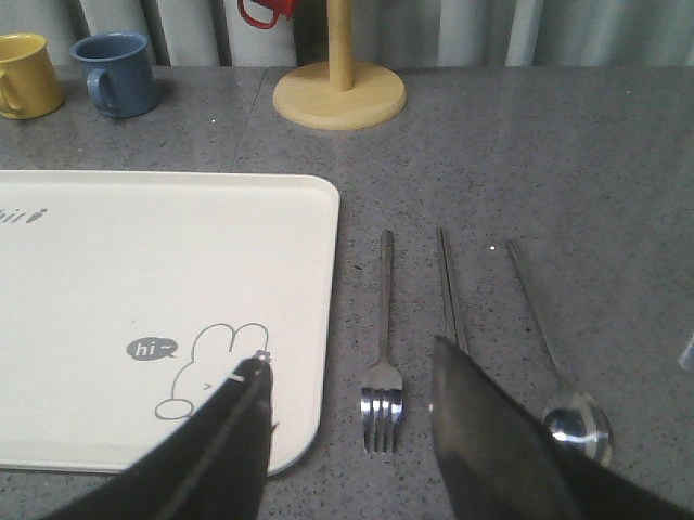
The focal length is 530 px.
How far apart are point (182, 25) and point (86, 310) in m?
0.416

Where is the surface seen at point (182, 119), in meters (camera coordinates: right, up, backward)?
(-0.171, 0.136, -0.571)

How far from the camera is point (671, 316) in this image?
0.357 m

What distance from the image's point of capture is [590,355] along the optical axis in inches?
13.19

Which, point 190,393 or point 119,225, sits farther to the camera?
point 119,225

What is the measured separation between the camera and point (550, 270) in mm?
392

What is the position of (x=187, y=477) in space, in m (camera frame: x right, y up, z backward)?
(-0.021, -0.030, -0.071)

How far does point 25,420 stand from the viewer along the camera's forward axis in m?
0.307

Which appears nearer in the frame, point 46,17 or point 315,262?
point 315,262

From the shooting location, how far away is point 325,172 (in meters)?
0.492

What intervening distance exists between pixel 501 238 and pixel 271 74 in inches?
14.81

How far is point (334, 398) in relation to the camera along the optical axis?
315mm

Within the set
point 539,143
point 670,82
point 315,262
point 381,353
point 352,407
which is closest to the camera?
point 352,407

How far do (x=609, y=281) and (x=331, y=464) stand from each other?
0.237 metres

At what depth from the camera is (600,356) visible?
0.334 meters

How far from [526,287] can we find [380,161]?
0.194 metres

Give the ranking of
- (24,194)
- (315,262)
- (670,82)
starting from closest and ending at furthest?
1. (315,262)
2. (24,194)
3. (670,82)

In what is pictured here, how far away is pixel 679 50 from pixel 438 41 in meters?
0.287

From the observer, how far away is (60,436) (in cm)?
29.9

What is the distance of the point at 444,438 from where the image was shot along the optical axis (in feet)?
0.345

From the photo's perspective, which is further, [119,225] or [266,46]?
[266,46]

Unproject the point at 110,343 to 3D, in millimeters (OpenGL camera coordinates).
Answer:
(-150, -62, -346)

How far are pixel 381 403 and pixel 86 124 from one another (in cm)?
44.8
